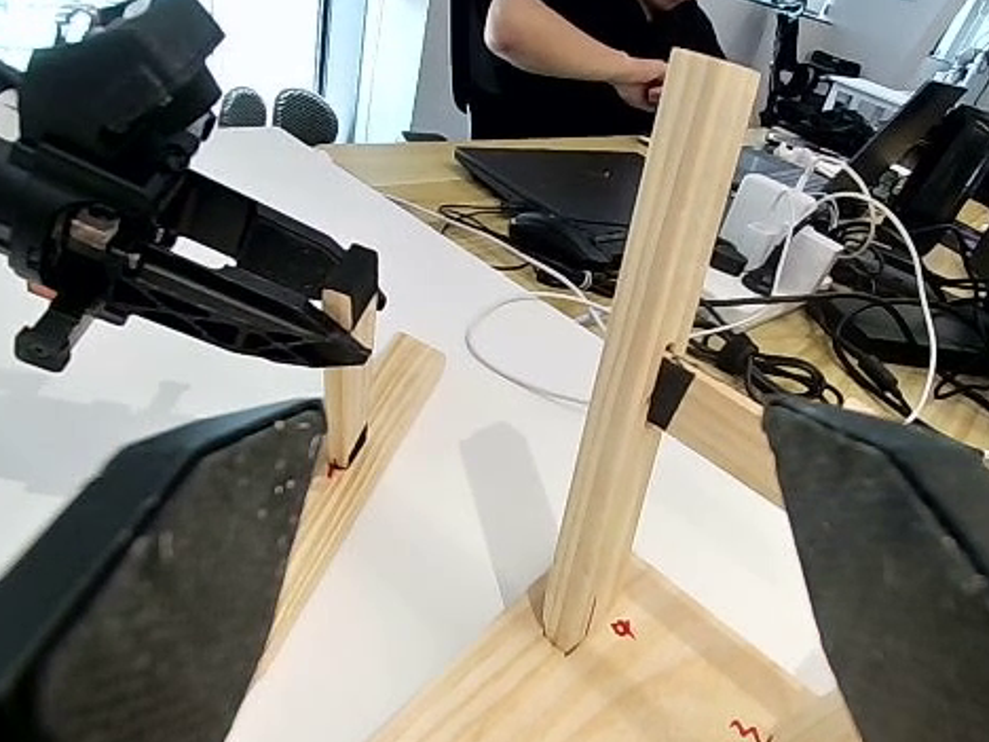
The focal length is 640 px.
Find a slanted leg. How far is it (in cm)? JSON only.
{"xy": [639, 337], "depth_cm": 21.3}
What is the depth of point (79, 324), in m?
0.194
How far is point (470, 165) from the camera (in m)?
0.730
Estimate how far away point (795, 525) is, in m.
0.090
